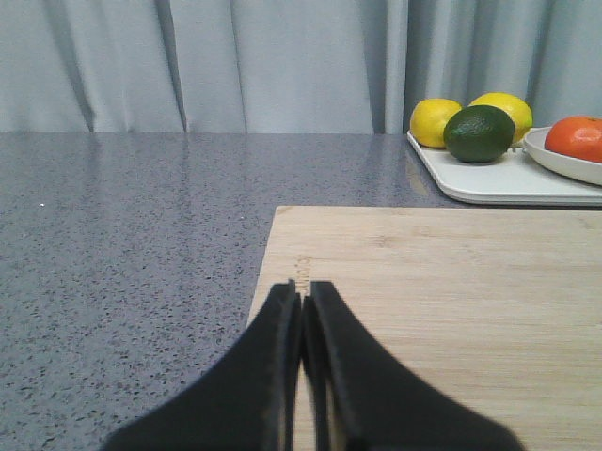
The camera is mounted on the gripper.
pixel (577, 96) or pixel (399, 272) nearer to camera
[A] pixel (399, 272)
[B] pixel (577, 96)
=> [A] pixel (399, 272)
pixel (33, 260) or pixel (26, 56) nearer to camera
[A] pixel (33, 260)
[B] pixel (26, 56)
=> [A] pixel (33, 260)
pixel (79, 225) or pixel (130, 272) nearer to camera
[A] pixel (79, 225)
[B] pixel (130, 272)
=> [B] pixel (130, 272)
Estimate how far from the lens pixel (150, 254) is.
[A] 13 inches
[B] 7 inches
=> [A] 13 inches
From pixel (577, 96), how far is pixel (130, 272)?
[A] 26 inches
[B] 12 inches
[C] 118 inches
[D] 56 inches
=> [A] 26 inches
